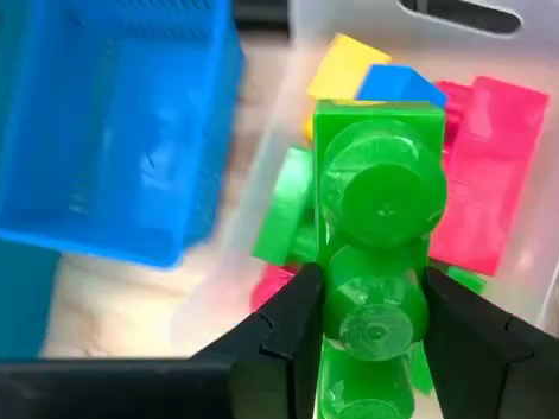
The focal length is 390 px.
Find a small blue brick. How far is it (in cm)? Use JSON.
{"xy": [394, 82], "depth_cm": 17.9}
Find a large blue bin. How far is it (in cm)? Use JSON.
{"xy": [116, 134], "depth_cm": 25.5}
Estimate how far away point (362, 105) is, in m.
0.10
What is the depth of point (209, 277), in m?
0.24
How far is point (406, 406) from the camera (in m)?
0.10
